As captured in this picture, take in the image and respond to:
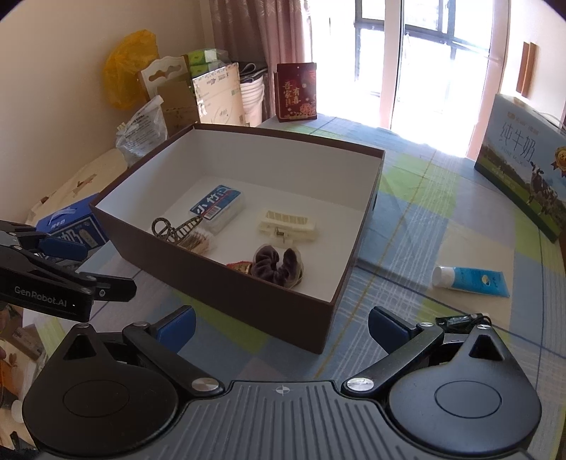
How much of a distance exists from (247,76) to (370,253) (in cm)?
134.1

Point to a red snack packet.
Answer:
[241,266]

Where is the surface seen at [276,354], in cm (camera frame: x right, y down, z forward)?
(-0.4, 11.8, 26.6)

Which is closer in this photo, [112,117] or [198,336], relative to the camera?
[198,336]

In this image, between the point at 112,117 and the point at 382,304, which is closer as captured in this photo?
the point at 382,304

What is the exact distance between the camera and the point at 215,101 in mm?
1117

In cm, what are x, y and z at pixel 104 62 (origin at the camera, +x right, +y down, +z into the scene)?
(-104.2, -107.6, 102.0)

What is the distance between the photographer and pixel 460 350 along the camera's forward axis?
0.06 m

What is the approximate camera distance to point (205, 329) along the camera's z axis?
0.949 feet

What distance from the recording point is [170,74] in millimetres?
1183

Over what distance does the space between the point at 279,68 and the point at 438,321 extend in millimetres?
601

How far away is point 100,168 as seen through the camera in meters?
1.20

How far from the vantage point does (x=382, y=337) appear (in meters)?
0.11

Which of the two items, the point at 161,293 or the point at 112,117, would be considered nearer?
the point at 161,293

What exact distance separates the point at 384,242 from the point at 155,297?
32.7 centimetres

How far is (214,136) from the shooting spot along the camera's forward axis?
42.0cm

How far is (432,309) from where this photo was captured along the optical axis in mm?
284

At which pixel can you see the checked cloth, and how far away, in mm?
(442, 198), 417 mm

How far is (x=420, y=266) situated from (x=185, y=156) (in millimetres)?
424
